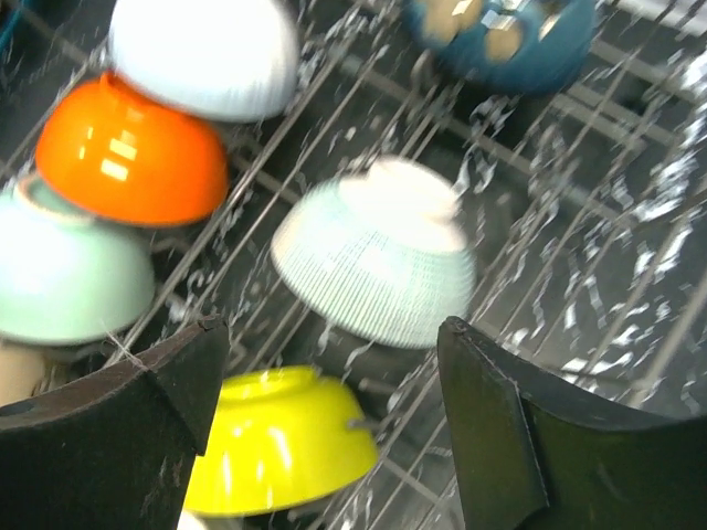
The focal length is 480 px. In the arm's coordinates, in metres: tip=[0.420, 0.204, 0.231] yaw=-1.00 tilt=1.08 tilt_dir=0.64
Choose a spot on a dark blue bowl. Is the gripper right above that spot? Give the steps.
Dark blue bowl: pixel (537, 72)
Going straight down, the gripper lands at: (375, 350)
Gap right in the picture ~ 0.101 m
Gap up in the picture ~ 0.149 m
Picture right, in the arm's axes = (cos(yaw), sin(yaw)) = (cos(-1.00), sin(-1.00)) = (0.540, -0.841)
Picture up, in the arm's axes = (-sin(yaw), cos(yaw)) = (0.841, 0.540)
Move = gap right * picture right + gap up * picture up = 0.101 * (0.540, -0.841) + 0.149 * (0.841, 0.540) = (0.180, -0.004) m
New position = tip + move = (0.420, 0.204) + (0.180, -0.004) = (0.600, 0.200) m
Distance to move = sqrt(0.180**2 + (-0.004)**2) = 0.180 m
Lined up (within 0.02 m)? 0.180 >= 0.02, so no
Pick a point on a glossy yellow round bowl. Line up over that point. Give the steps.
Glossy yellow round bowl: pixel (289, 453)
Going straight down, the gripper lands at: (375, 350)
Gap right in the picture ~ -0.032 m
Gap up in the picture ~ -0.052 m
Picture right, in the arm's axes = (cos(yaw), sin(yaw)) = (cos(-1.00), sin(-1.00)) = (0.540, -0.841)
Picture up, in the arm's axes = (-sin(yaw), cos(yaw)) = (0.841, 0.540)
Move = gap right * picture right + gap up * picture up = -0.032 * (0.540, -0.841) + (-0.052) * (0.841, 0.540) = (-0.061, -0.001) m
New position = tip + move = (0.420, 0.204) + (-0.061, -0.001) = (0.359, 0.203) m
Distance to move = sqrt((-0.061)**2 + (-0.001)**2) = 0.061 m
Lined up before the move (within 0.02 m)? 0.061 >= 0.02, so no
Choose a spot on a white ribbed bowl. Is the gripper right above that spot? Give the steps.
White ribbed bowl: pixel (206, 54)
Going straight down, the gripper lands at: (375, 350)
Gap right in the picture ~ -0.085 m
Gap up in the picture ~ 0.159 m
Picture right, in the arm's axes = (cos(yaw), sin(yaw)) = (cos(-1.00), sin(-1.00)) = (0.540, -0.841)
Picture up, in the arm's axes = (-sin(yaw), cos(yaw)) = (0.841, 0.540)
Move = gap right * picture right + gap up * picture up = -0.085 * (0.540, -0.841) + 0.159 * (0.841, 0.540) = (0.088, 0.157) m
New position = tip + move = (0.420, 0.204) + (0.088, 0.157) = (0.508, 0.361) m
Distance to move = sqrt(0.088**2 + 0.157**2) = 0.180 m
Lined up (within 0.02 m)? 0.180 >= 0.02, so no
